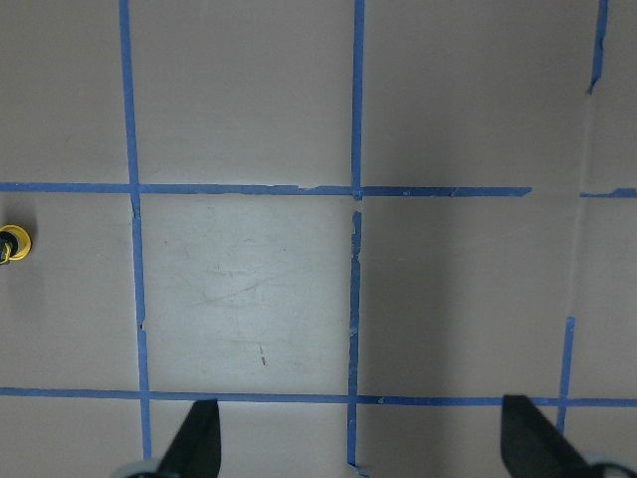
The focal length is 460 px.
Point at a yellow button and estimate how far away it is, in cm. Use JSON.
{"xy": [15, 245], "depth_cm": 49.3}
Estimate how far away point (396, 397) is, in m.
0.53
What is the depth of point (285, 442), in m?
0.55
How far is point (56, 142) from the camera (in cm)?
49.4
